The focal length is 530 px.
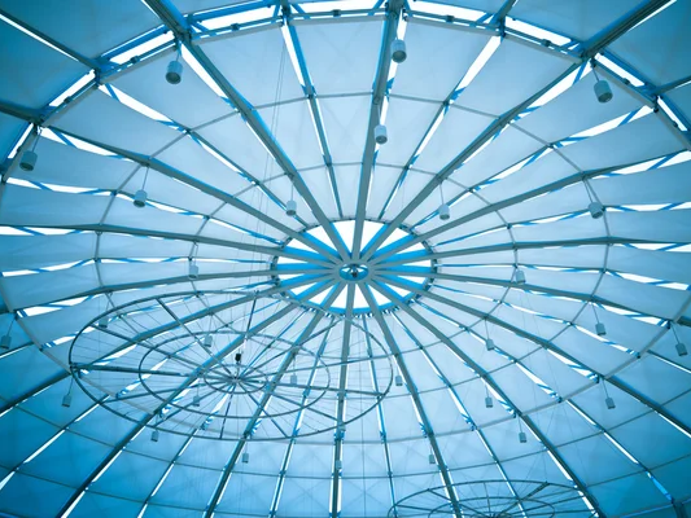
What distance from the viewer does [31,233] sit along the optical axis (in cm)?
2175

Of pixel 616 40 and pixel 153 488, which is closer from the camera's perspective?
pixel 616 40

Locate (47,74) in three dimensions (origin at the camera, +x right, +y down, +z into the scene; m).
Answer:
(-8.66, -5.37, 15.63)

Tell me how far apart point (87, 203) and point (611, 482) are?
3339 cm

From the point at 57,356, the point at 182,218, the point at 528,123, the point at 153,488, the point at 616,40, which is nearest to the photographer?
the point at 616,40

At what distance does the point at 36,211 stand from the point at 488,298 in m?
20.5

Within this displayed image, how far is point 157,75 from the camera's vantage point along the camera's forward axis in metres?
16.2

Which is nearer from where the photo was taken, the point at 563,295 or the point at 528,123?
the point at 528,123

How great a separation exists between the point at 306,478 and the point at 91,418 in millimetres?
14360

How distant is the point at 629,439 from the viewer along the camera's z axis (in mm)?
31147

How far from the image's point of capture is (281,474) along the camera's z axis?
36.1 meters

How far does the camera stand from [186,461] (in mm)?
35013

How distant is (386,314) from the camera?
29.6 m

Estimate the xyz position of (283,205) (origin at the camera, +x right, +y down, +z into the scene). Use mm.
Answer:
(-2688, -2333, 23116)

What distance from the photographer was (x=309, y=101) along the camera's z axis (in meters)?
17.8

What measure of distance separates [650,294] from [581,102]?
11.6m

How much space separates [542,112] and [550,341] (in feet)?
47.5

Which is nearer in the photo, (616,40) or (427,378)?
(616,40)

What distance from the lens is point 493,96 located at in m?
17.1

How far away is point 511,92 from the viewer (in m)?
16.9

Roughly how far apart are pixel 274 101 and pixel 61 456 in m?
26.8

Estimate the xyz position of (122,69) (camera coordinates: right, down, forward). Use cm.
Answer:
(-646, -551, 1557)

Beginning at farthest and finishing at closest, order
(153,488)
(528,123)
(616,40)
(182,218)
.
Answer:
(153,488)
(182,218)
(528,123)
(616,40)
